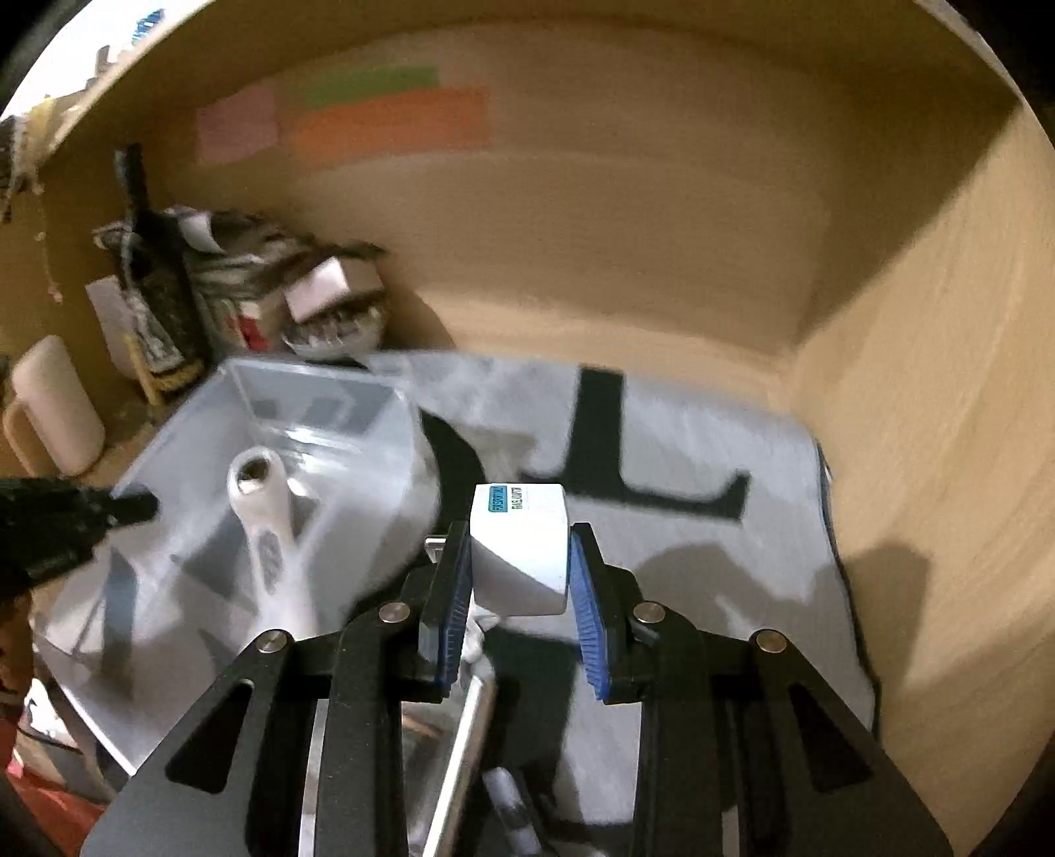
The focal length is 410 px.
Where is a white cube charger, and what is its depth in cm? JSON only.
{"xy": [521, 554], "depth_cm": 11.4}
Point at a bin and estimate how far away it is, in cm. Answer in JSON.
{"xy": [198, 449], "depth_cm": 22.8}
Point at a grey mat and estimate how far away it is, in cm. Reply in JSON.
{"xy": [693, 462], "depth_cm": 29.2}
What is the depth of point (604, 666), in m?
0.068
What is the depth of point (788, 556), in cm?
22.5
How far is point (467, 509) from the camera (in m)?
0.260
